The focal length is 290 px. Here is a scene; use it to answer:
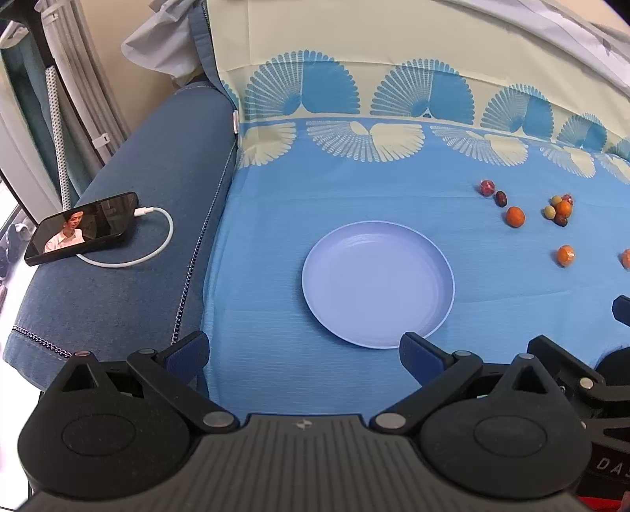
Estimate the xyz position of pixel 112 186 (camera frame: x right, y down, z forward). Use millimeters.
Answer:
(-266, -105, 328)

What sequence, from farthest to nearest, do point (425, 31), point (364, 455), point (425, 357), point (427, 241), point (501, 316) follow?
point (425, 31) → point (427, 241) → point (501, 316) → point (425, 357) → point (364, 455)

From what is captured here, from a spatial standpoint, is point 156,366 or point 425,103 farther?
point 425,103

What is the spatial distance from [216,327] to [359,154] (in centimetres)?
44.2

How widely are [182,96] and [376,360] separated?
650mm

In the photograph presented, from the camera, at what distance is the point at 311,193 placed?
0.519 metres

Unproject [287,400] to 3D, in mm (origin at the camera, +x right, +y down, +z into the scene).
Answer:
(-22, 154, 302)

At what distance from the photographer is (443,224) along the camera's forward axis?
0.445 m

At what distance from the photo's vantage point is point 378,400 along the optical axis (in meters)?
0.293

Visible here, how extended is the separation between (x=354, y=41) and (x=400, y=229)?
17.64 inches

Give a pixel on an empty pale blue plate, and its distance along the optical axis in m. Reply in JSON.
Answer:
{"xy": [378, 283], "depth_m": 0.382}

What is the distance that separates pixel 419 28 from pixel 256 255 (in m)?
0.614

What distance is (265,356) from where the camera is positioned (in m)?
0.335

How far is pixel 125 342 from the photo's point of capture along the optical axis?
0.770 feet

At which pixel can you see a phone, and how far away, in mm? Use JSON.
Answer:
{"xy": [82, 228], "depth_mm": 260}

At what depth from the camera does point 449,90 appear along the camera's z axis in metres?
0.559

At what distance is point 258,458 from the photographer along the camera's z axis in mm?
48

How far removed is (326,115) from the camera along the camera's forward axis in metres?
0.623

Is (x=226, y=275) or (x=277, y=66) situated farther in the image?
(x=277, y=66)
